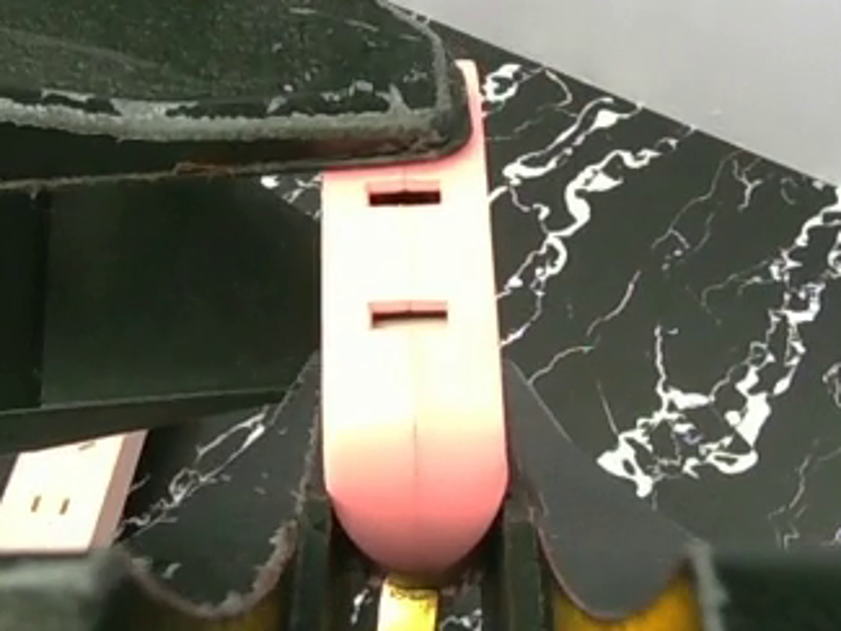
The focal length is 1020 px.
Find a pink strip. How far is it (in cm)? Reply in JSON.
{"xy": [410, 309], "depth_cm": 10.1}
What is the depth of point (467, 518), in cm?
9.7
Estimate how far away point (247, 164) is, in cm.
10.0
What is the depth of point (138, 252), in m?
0.162
